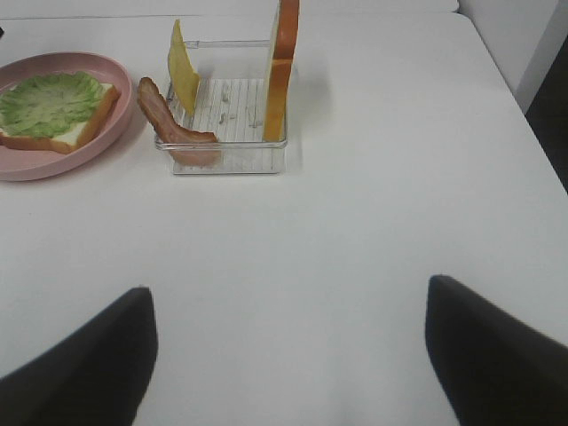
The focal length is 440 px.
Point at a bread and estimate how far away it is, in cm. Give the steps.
Position in the image: (285, 30)
Edge pixels: (267, 68), (290, 71)
Size in the image = sqrt((290 - 267)**2 + (71 - 68)**2) = 23 px
Real size ~ 2.3 cm
Depth = focal length * real size / size in the image = 440 * 2.3 / 23 = 44.0 cm
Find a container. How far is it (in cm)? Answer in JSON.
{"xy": [229, 67], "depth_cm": 57.8}
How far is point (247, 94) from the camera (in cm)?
56.5
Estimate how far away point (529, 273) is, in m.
0.393
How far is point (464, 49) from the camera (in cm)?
61.8
